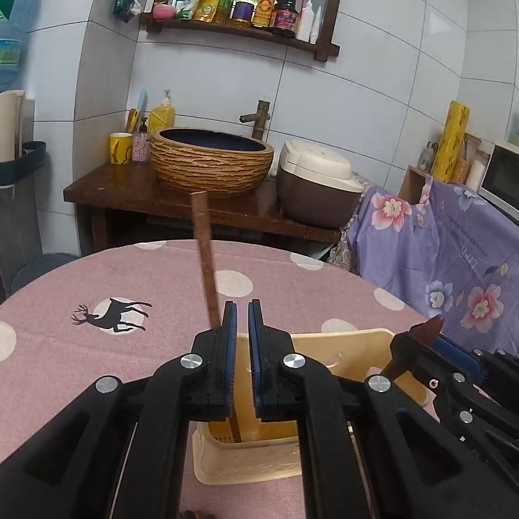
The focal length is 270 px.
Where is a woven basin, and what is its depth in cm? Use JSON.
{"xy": [211, 159], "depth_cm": 66.6}
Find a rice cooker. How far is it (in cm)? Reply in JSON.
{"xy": [315, 182], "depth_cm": 63.9}
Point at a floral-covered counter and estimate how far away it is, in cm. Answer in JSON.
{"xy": [464, 260], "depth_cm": 71.0}
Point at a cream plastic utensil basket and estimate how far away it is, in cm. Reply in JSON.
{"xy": [331, 343], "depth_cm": 17.5}
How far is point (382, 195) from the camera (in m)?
0.756
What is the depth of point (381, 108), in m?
0.989
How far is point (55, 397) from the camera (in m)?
0.205
